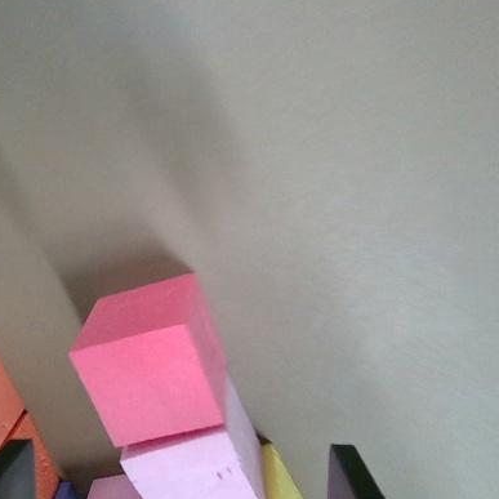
State whether the hot pink block at 148,359 appears left or right of the gripper.
Answer: left
Give the depth of the hot pink block at 148,359 relative to the camera.
Answer: around 8.8 inches
Robot, how far up or down in your own frame do you need to shift to line up with the hot pink block at 148,359?
Answer: 0.8 inches up
